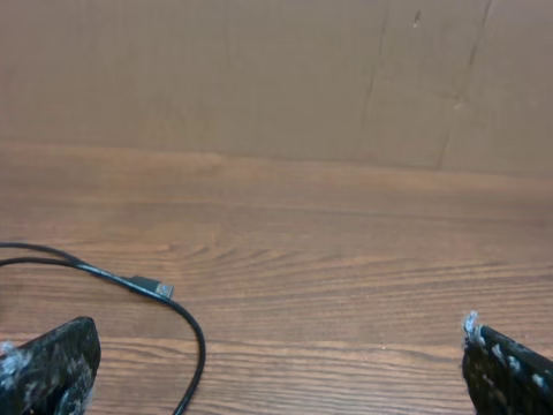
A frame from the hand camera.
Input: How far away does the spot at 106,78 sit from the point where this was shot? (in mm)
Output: Roughly 565 mm from the viewpoint.
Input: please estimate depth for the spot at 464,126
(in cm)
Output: 60.4 cm from the camera.
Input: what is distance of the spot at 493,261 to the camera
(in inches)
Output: About 16.4 in from the camera.
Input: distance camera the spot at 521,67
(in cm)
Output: 55.9 cm or so.
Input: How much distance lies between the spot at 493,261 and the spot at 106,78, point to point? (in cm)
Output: Looks like 58.1 cm.
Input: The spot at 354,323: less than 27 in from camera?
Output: yes
